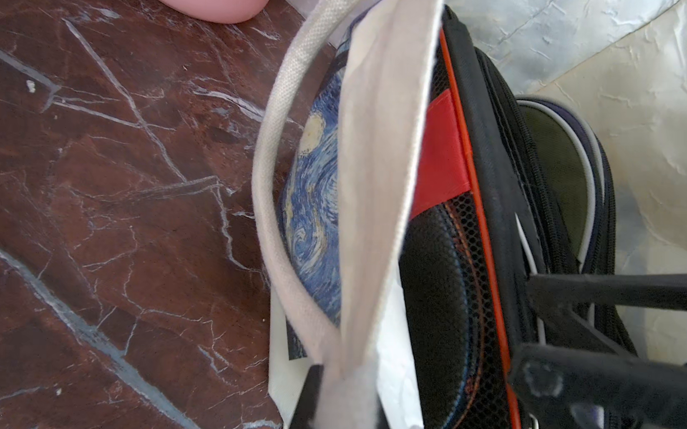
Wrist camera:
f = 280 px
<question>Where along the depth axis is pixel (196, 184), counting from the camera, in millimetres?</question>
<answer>224 mm</answer>
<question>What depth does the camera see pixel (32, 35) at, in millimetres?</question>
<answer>191 mm</answer>
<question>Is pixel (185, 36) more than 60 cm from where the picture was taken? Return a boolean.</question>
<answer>False</answer>
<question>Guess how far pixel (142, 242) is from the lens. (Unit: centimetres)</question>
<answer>18.9 cm</answer>
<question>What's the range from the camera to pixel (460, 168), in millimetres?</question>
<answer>143 mm</answer>
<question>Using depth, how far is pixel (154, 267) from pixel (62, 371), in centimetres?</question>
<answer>6.6 cm</answer>
